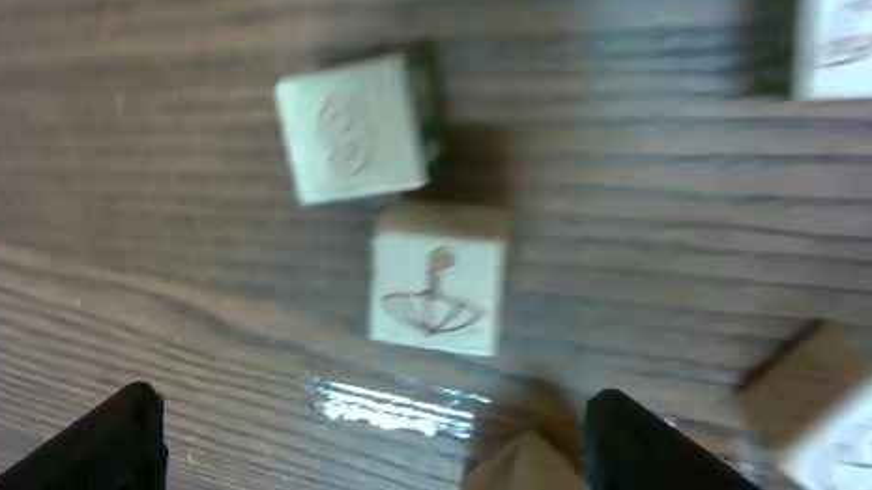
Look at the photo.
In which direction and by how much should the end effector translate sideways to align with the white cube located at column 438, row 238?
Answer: It comes to 1.1 cm right.
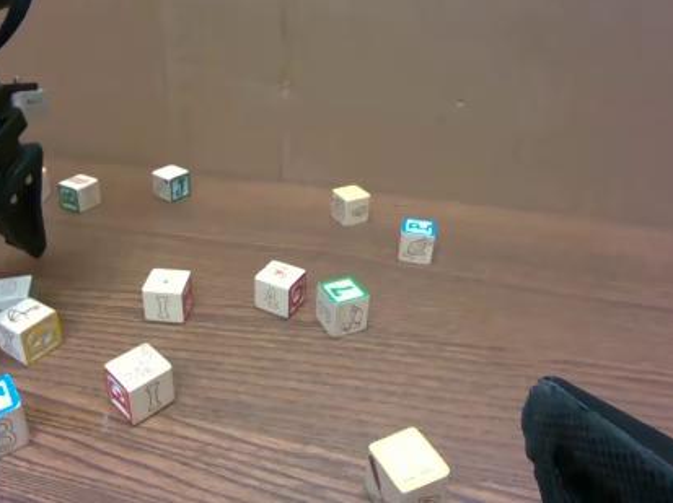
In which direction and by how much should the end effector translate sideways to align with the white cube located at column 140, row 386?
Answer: It comes to 7.8 cm left.
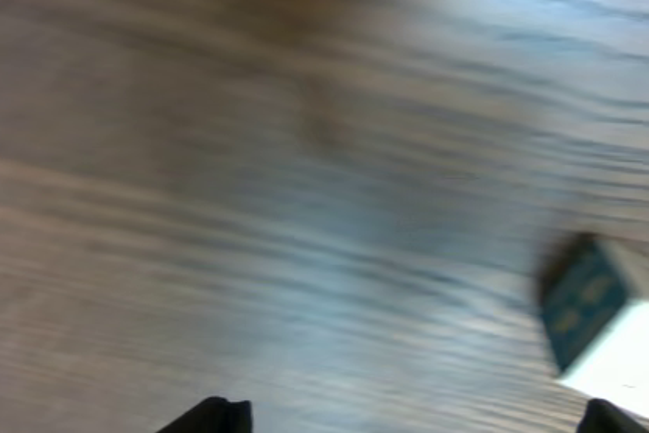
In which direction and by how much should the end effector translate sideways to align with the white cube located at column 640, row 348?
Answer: It comes to 5.6 cm right.
